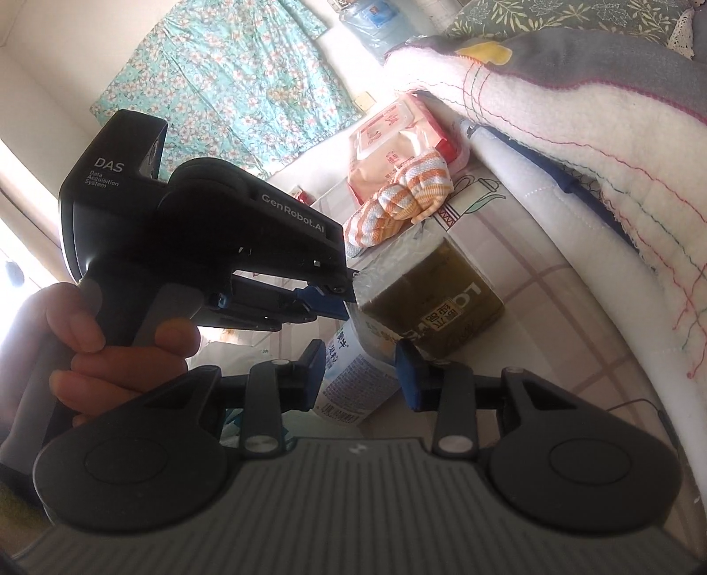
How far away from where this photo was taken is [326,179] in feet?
6.61

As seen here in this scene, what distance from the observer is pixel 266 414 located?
0.220 feet

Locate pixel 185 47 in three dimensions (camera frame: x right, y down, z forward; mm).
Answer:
(-1018, -1341, 1392)

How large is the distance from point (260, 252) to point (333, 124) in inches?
72.92

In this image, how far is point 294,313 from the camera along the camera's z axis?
0.17 metres

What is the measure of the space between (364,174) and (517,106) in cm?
15.5

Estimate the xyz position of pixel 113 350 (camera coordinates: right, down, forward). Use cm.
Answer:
(-9.6, 3.0, 10.0)

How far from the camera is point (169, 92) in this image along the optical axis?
1554 millimetres

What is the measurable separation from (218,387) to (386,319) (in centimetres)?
8.4

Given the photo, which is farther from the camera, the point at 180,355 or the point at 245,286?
the point at 245,286

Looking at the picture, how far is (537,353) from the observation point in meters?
0.13

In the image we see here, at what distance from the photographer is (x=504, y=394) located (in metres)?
0.08

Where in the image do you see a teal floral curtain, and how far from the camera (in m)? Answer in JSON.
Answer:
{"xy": [230, 75], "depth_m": 1.549}

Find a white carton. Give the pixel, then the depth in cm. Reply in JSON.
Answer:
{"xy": [354, 381], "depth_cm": 13.9}

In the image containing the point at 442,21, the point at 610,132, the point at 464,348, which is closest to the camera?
the point at 610,132

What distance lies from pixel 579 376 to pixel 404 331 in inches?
3.27

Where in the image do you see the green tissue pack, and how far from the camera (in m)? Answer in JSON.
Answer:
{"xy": [424, 301], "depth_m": 0.144}

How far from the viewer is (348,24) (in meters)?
1.11

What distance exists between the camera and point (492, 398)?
0.08 meters

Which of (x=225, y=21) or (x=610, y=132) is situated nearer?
(x=610, y=132)
